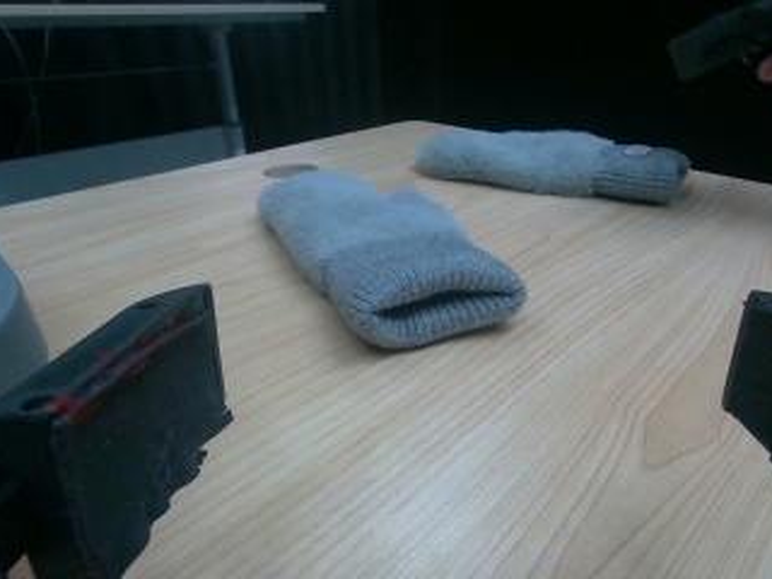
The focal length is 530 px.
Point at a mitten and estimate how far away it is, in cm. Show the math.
Pixel: (568, 162)
Opposite edges: (422, 147), (684, 176)
Apparent size = sqrt((684 - 422)^2 + (176 - 147)^2) = 264 px
True size: about 21.1 cm
Depth = focal length * true size / apparent size = 530 * 21.1 / 264 = 42.4 cm
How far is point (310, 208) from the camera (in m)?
0.301
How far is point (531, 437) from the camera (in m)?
0.184
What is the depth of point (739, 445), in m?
0.179
